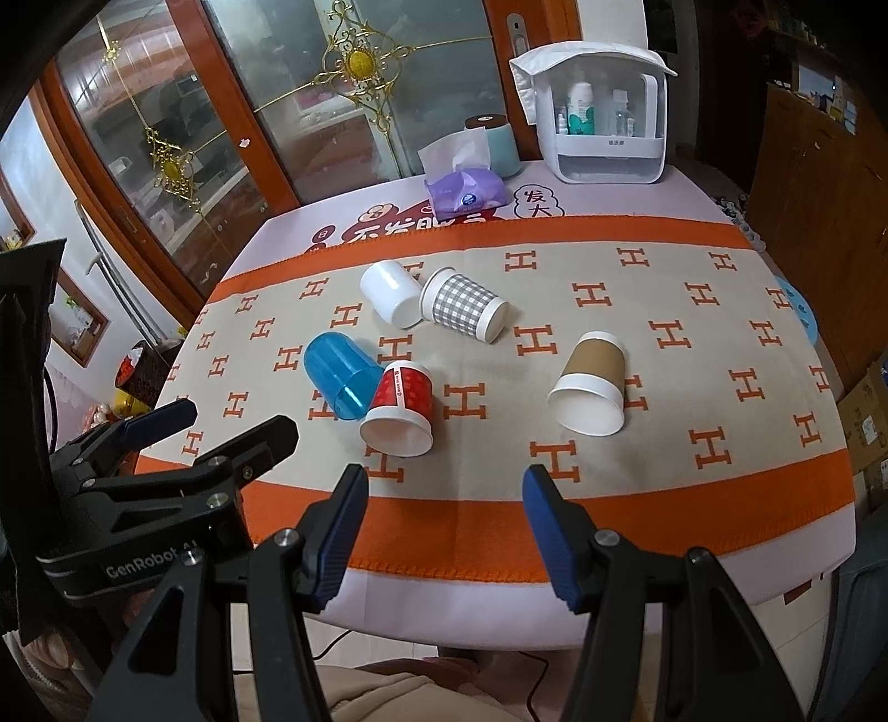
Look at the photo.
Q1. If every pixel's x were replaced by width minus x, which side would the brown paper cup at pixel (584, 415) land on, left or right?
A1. Left.

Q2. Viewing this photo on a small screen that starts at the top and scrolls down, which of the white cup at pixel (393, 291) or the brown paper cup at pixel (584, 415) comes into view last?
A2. The brown paper cup.

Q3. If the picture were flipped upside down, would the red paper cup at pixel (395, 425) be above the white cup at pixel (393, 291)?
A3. Yes.

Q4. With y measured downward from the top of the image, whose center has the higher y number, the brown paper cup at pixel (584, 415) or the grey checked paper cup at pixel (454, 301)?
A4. The brown paper cup.

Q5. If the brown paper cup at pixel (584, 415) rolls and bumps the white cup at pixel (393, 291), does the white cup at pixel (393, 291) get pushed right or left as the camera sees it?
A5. Left.

